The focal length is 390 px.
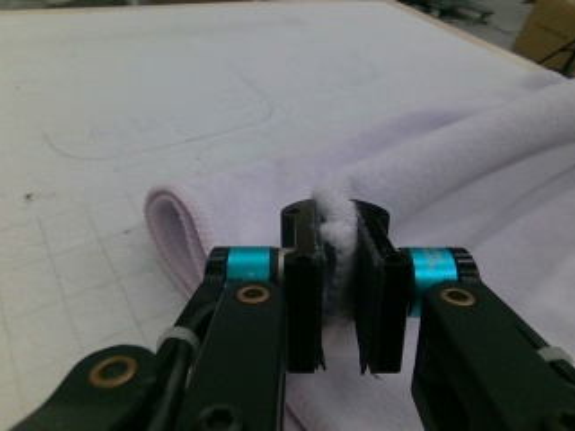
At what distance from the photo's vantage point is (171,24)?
0.37 meters

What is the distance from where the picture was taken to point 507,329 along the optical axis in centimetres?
6.3

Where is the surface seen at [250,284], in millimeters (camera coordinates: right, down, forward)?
(-7, 13, 74)

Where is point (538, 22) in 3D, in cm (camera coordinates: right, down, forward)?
(160.7, -123.9, 245.6)

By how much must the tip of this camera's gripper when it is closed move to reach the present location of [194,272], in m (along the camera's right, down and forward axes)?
(-0.047, 0.014, 0.037)

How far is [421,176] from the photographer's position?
0.20 metres

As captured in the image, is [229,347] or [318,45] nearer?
[229,347]

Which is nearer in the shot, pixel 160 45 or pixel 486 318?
pixel 486 318

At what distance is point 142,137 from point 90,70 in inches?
3.73

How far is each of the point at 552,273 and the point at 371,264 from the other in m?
0.17

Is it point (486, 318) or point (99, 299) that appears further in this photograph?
point (99, 299)

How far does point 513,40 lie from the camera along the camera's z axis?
273.2 cm

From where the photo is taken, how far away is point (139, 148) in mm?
226

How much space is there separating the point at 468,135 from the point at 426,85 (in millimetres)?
158

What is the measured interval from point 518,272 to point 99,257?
20.1 cm

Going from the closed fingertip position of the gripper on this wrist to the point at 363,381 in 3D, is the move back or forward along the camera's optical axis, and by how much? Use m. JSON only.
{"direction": "forward", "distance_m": 0.020}

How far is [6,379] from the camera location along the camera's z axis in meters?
0.13

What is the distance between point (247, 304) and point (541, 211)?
20.0 cm

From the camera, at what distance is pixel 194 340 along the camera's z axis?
0.07 metres

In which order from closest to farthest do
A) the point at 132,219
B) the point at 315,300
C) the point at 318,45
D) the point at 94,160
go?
the point at 315,300 → the point at 132,219 → the point at 94,160 → the point at 318,45

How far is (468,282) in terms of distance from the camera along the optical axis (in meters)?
0.08

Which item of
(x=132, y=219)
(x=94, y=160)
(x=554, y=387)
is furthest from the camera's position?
(x=94, y=160)

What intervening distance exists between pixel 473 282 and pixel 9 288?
0.533 ft

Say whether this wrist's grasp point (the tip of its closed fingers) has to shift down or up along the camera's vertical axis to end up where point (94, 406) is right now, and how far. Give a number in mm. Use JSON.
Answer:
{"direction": "down", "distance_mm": 17}

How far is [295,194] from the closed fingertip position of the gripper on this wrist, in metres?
0.09

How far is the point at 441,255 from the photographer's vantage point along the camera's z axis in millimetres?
85

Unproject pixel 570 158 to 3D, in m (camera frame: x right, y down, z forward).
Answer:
(0.176, -0.035, 0.238)
